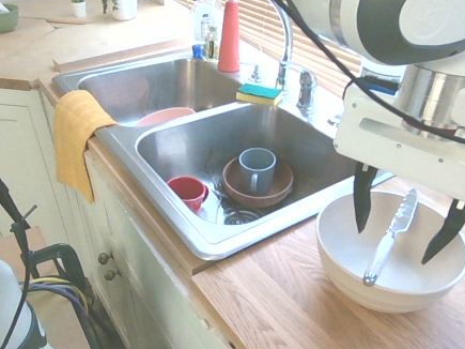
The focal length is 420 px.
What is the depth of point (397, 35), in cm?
32.1
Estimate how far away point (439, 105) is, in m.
0.388
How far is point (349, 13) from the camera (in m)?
0.334
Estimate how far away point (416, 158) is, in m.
0.444
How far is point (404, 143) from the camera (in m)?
0.448
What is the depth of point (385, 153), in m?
0.466
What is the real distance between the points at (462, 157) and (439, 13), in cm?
15.9
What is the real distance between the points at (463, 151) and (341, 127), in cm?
13.0
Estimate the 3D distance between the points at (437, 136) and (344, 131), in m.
0.101
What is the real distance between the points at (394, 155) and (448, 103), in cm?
8.9
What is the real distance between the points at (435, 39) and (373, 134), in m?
0.153
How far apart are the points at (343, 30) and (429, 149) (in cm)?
16.6
